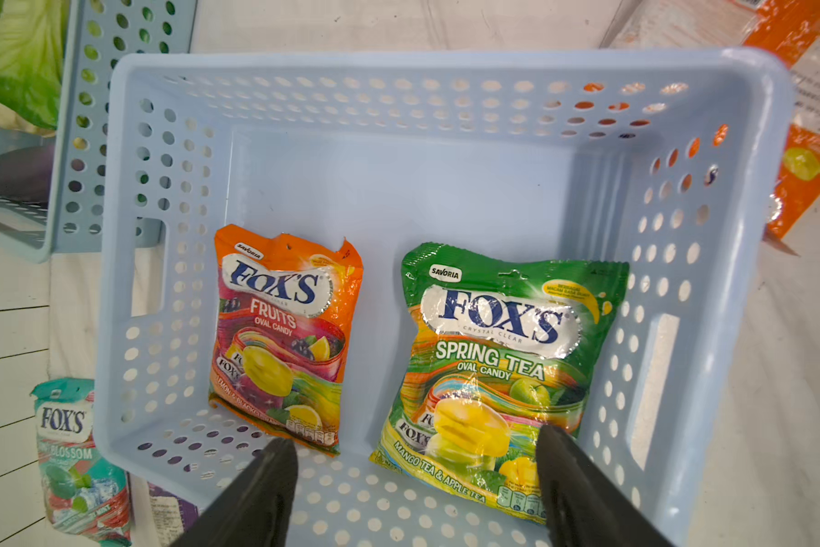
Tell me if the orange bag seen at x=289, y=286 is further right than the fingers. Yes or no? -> No
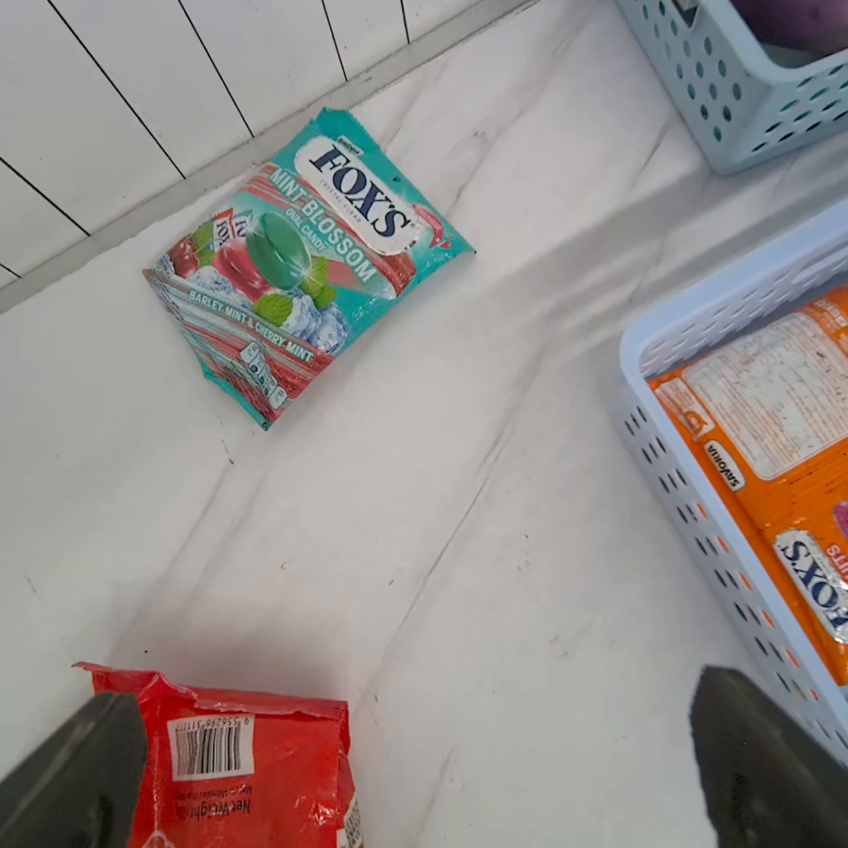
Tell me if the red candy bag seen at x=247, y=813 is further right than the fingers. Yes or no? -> No
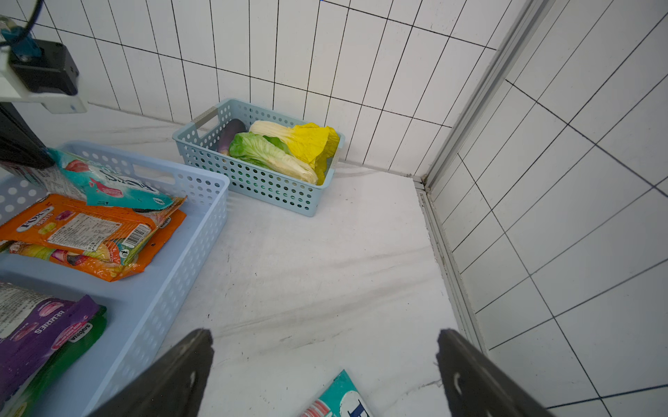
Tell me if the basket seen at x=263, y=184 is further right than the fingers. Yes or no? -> No
